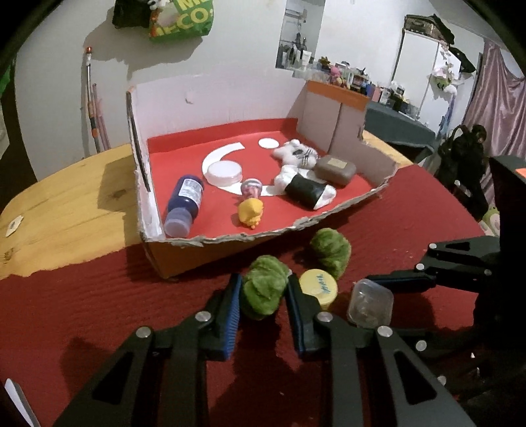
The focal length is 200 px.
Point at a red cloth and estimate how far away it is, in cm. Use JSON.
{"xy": [98, 304], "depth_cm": 11.4}
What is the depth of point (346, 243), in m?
0.156
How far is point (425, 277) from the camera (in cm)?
11.2
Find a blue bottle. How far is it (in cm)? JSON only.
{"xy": [184, 203], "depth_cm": 15.5}
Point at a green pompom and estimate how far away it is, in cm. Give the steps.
Location: (263, 292)
Opposite edges: (243, 277), (283, 293)
Apparent size = √((283 - 243)² + (293 - 277)²) = 43 px
Real size ≈ 2.4 cm
Depth = focal length · real size / apparent size = 200 · 2.4 / 43 = 11.2 cm
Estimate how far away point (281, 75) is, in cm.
26.4
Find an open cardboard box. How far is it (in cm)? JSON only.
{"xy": [184, 258], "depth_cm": 12.6}
